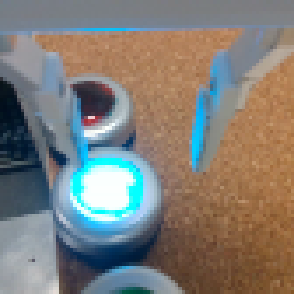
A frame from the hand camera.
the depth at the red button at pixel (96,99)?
roughly 0.261 meters

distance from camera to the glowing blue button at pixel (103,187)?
roughly 0.212 meters

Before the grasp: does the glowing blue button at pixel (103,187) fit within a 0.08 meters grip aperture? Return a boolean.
true

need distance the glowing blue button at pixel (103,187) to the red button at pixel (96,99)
roughly 0.076 meters

